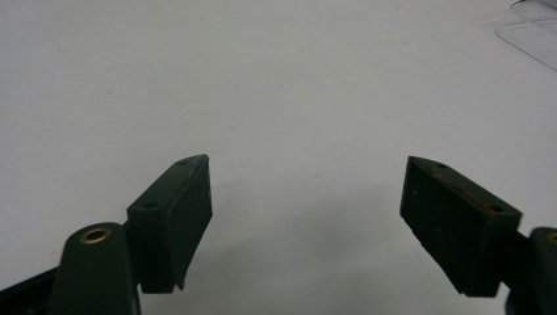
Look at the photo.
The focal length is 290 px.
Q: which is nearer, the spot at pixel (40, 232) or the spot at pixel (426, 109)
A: spot at pixel (40, 232)
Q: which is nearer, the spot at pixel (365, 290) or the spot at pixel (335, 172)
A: spot at pixel (365, 290)
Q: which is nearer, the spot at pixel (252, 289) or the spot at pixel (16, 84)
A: spot at pixel (252, 289)
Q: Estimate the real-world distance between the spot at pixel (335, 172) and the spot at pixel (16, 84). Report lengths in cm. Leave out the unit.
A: 23.3
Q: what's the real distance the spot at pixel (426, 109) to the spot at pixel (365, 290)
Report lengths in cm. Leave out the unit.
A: 15.4
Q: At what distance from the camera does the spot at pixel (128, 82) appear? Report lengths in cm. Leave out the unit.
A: 22.3
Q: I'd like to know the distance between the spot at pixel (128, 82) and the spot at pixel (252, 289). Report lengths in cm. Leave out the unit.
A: 18.4
